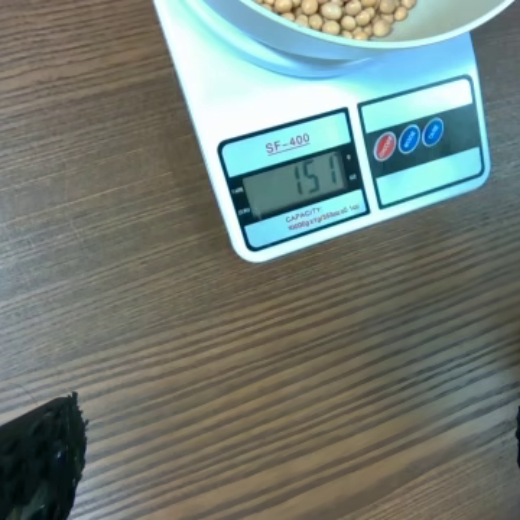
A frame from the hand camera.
Input: Before grasping the white scale near (338,150), should you move the gripper right?
Output: yes
Input: Estimate depth: the white scale near (338,150). A rough figure will do.
Output: 9 in
Input: how far do I still have to push forward to be even with the grey display near (298,182)
A rough figure will do.
Output: 6 in
